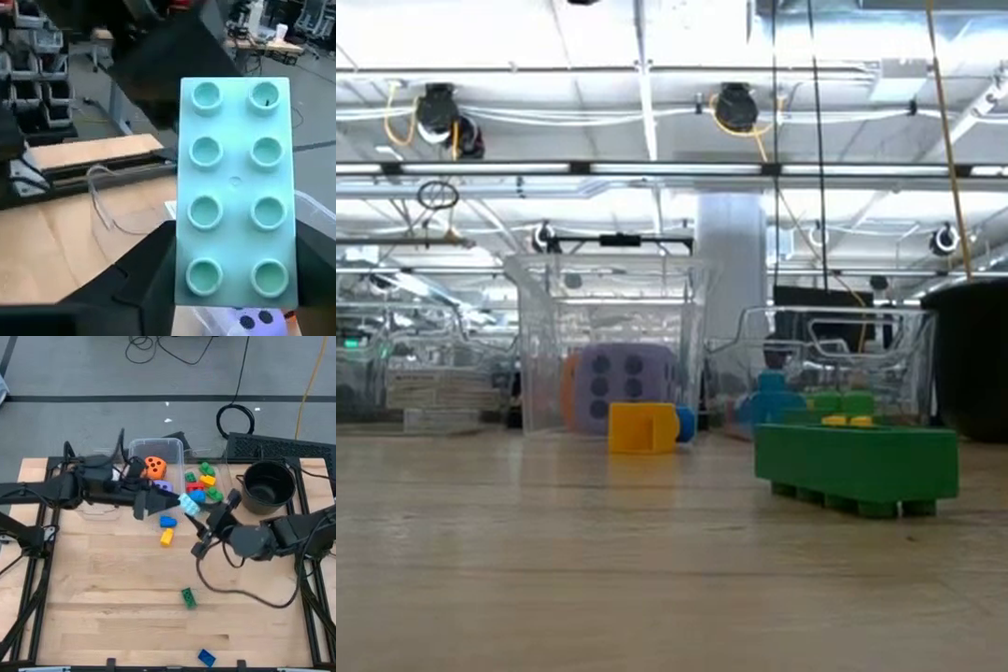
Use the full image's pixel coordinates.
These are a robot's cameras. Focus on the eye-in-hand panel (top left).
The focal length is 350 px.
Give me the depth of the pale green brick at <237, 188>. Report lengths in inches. 3.8 in
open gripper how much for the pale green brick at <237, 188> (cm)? 3.2 cm
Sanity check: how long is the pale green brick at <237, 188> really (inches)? 2.5 in
